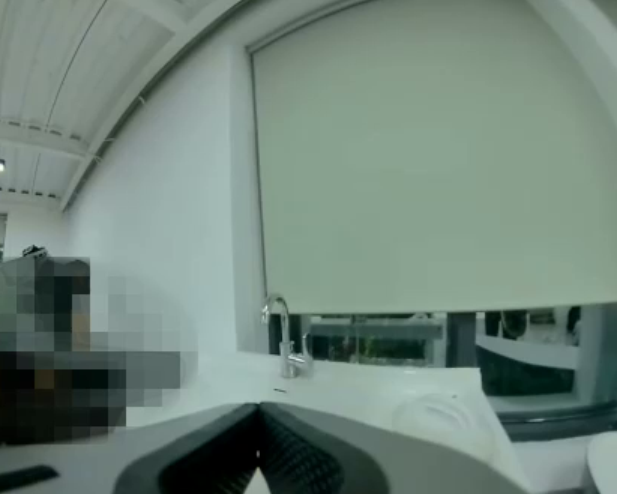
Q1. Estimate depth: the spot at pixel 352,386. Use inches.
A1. 20.7 inches

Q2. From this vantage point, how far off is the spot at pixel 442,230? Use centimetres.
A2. 72.1 centimetres

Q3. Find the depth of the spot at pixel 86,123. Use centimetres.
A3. 152.4 centimetres

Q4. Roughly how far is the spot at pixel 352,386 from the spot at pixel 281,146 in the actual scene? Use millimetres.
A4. 988 millimetres

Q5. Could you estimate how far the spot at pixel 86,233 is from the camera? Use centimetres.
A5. 179.0 centimetres

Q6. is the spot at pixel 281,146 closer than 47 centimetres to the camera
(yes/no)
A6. no

